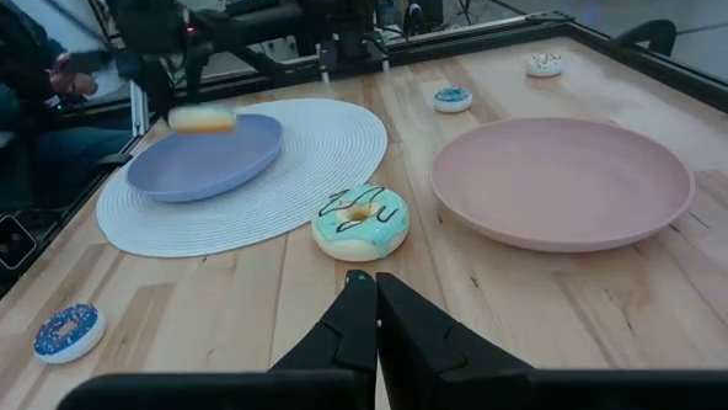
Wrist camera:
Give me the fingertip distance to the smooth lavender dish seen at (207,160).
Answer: 44.6 centimetres from the fingertips.
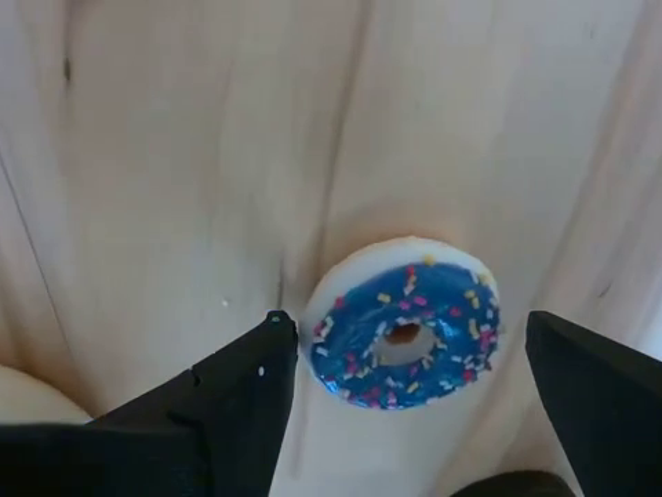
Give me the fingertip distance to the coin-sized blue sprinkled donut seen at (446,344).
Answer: 1.0 centimetres from the fingertips.
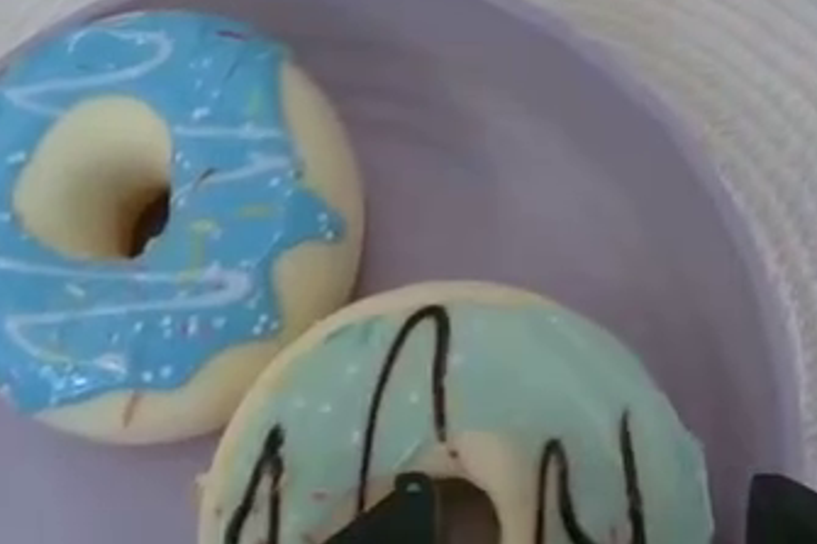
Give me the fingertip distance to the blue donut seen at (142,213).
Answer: 9.3 centimetres from the fingertips.
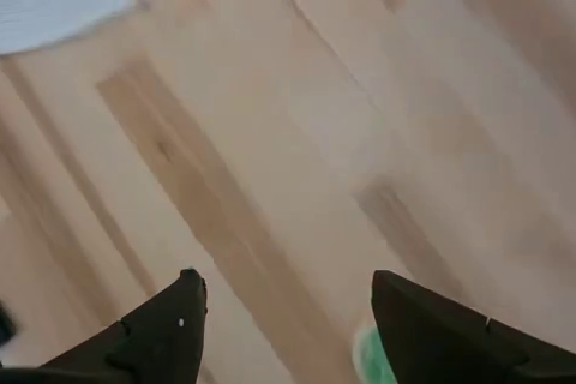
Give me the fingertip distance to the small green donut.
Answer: 13.0 centimetres from the fingertips.
